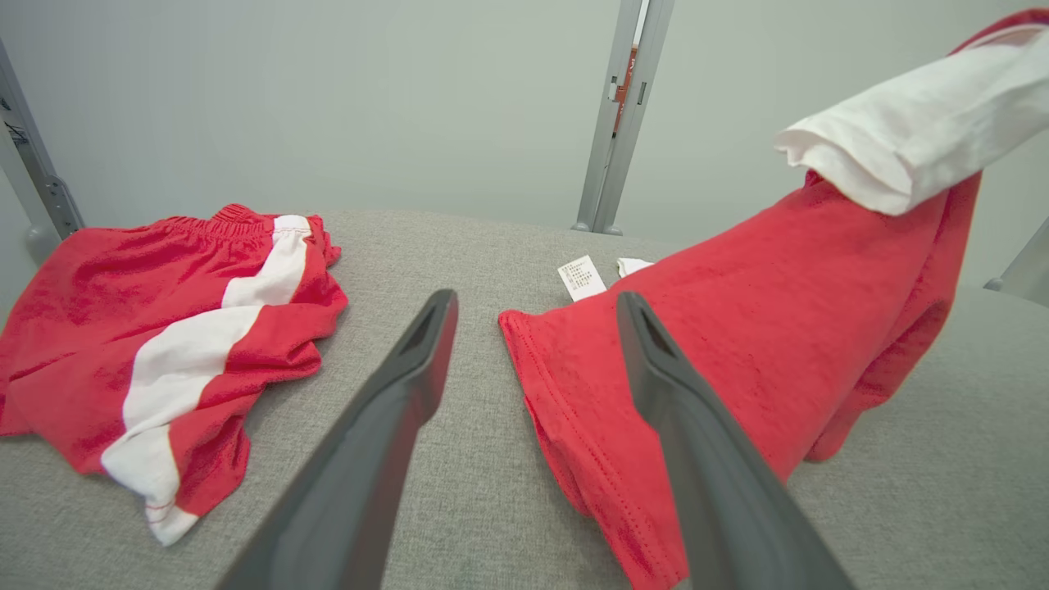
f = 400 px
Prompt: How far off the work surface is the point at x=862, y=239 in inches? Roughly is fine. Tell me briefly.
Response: It's 5in up.

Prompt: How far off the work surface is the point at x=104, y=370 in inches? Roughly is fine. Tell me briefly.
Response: Its height is 1in.

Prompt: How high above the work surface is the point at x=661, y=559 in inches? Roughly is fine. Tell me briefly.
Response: It's 1in up.

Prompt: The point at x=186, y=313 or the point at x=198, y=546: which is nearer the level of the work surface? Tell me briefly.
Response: It's the point at x=198, y=546.

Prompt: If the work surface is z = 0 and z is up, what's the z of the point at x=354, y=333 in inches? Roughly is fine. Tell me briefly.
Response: Its height is 0in.

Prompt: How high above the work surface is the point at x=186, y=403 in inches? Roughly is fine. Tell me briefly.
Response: It's 1in up.

